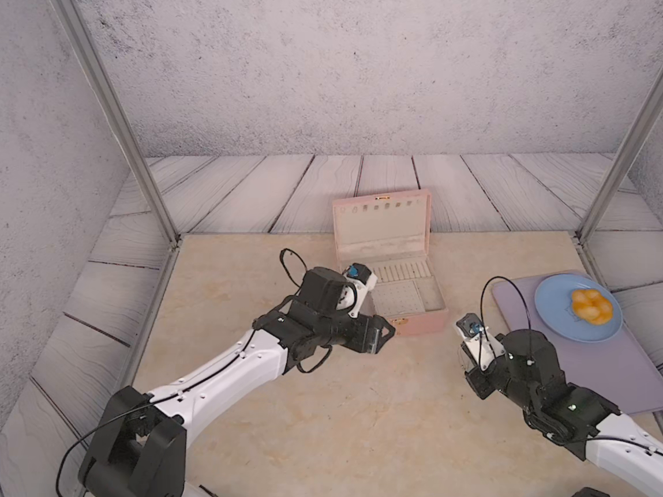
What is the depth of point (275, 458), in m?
0.845
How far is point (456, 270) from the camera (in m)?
1.156
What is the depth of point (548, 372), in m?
0.598
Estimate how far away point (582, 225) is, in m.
1.238
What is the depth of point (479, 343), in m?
0.671
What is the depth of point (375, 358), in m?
0.988
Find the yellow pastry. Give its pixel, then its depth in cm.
(590, 305), 103.2 cm
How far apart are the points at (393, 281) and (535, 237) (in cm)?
47.7
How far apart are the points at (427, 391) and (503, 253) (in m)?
0.469
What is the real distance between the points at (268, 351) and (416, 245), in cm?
59.5
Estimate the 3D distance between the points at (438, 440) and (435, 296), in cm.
31.7
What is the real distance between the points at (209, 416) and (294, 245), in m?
0.764
